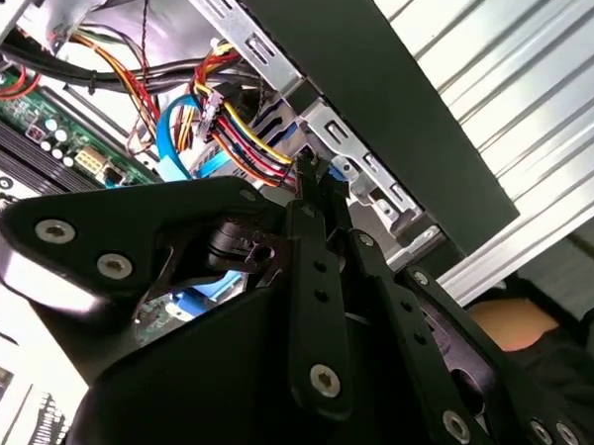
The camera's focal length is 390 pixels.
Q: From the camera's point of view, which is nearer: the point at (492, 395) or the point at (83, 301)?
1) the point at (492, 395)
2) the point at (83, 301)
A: 2
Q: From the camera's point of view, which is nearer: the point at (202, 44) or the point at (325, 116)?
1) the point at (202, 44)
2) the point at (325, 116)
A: 2
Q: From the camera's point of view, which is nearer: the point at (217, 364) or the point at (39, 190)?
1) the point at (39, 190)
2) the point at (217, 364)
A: 2
